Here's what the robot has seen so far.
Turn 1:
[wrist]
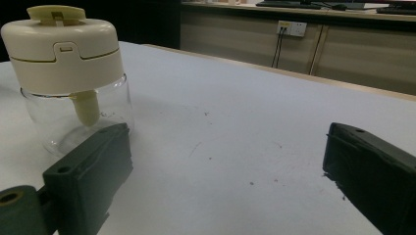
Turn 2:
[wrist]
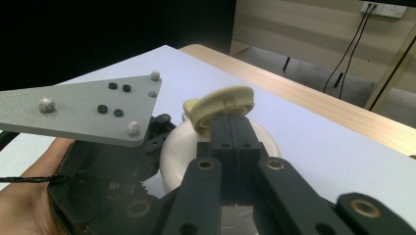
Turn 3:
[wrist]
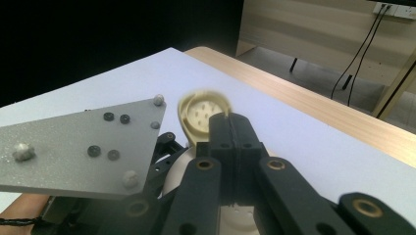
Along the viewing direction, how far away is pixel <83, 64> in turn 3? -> 27.8 inches
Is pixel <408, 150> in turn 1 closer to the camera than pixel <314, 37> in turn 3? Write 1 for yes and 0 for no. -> 1
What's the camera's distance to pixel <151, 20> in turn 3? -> 32.6 inches
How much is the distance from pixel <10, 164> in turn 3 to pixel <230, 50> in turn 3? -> 52.4 inches
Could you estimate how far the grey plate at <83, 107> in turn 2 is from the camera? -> 3.7 inches
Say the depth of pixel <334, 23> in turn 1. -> 49.3 inches
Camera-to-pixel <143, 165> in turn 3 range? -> 3.2 inches
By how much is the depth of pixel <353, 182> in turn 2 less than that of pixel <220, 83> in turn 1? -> 5.4 inches
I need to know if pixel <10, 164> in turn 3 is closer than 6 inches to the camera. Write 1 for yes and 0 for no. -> 1
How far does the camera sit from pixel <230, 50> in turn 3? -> 51.6 inches
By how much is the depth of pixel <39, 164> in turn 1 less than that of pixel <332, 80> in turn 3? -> 55.9 inches
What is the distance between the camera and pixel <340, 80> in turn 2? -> 63.7 inches
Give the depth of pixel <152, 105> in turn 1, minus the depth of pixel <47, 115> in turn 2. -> 8.6 inches
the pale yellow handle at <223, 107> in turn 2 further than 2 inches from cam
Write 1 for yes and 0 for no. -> 1
